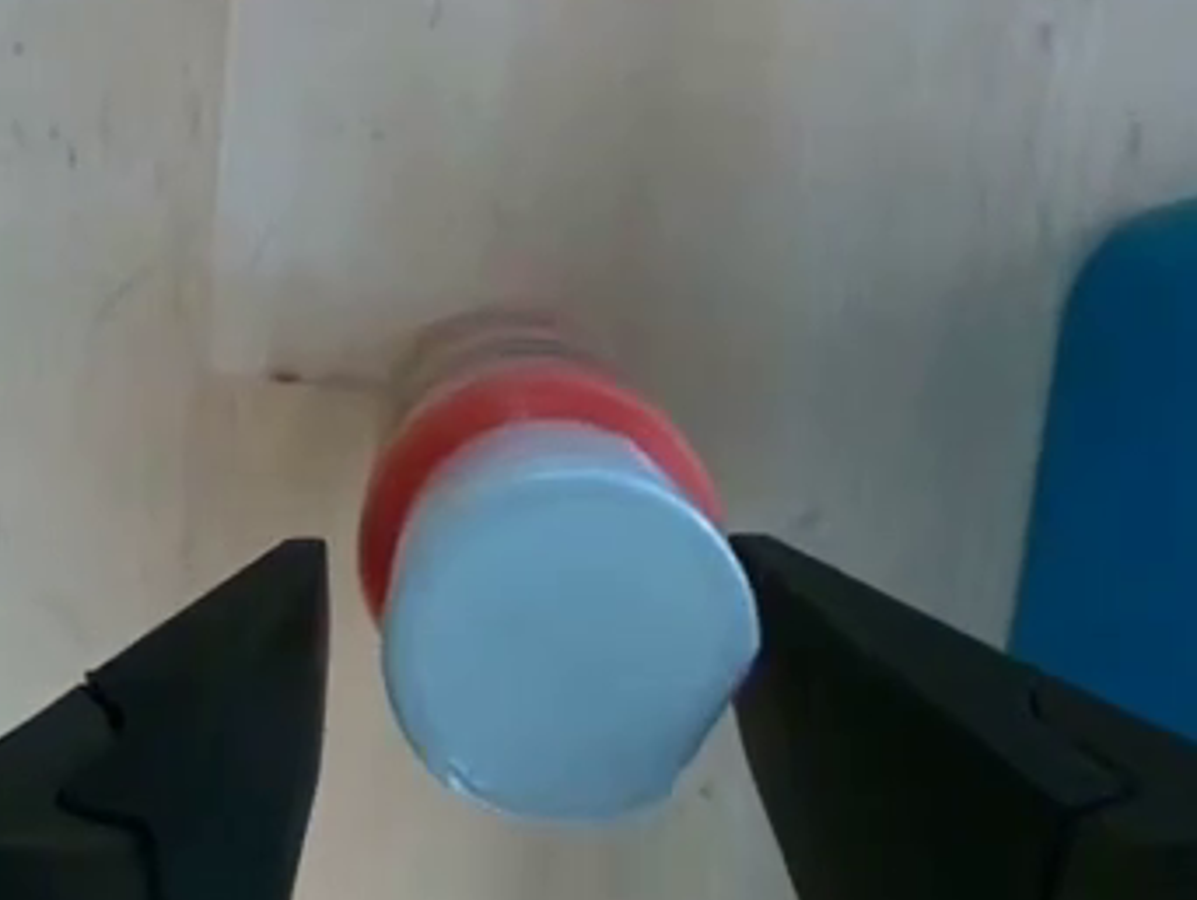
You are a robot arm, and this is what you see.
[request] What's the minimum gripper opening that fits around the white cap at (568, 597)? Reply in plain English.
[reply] The real width of the white cap at (568, 597) is roughly 2.6 centimeters.
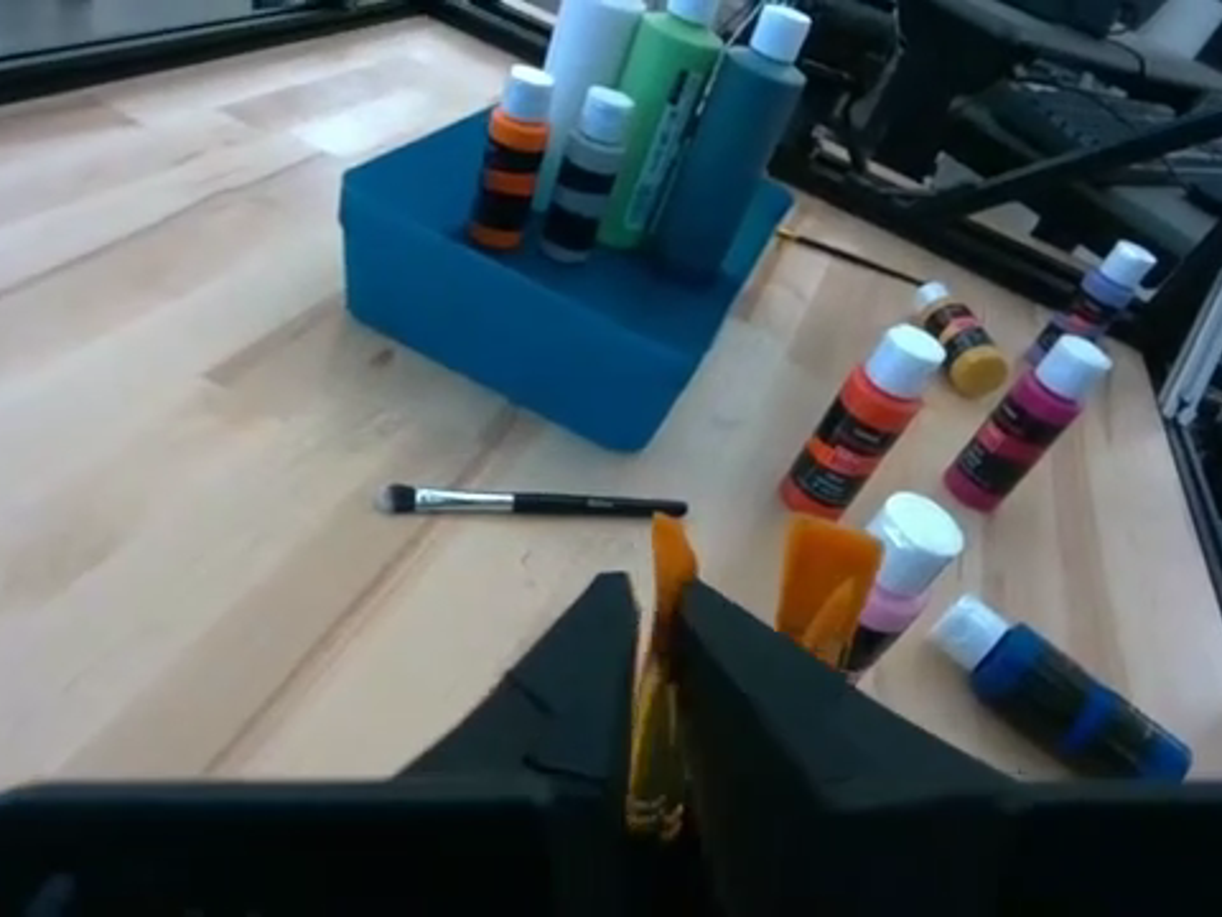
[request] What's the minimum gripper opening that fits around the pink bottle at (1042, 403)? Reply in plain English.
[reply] The real width of the pink bottle at (1042, 403) is roughly 3.3 centimeters.
